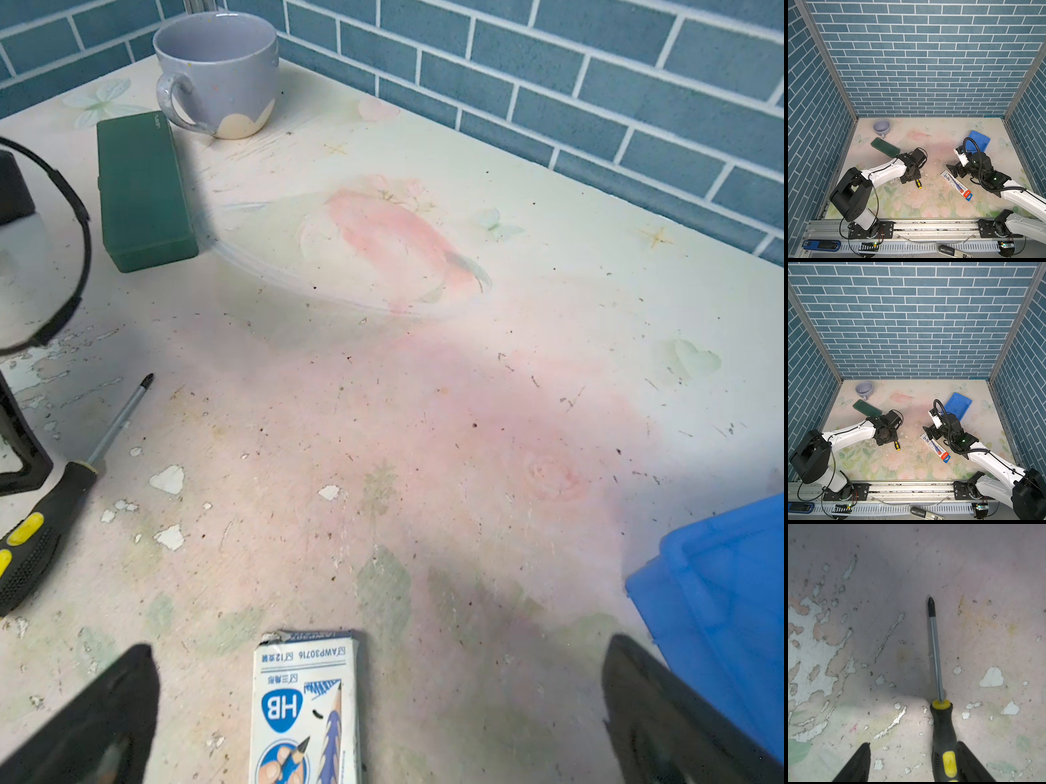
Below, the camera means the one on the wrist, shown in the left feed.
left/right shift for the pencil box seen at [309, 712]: left 1.1 inches
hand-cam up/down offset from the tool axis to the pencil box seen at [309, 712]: down 4.9 inches
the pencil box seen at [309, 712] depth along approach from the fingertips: 2.4 inches
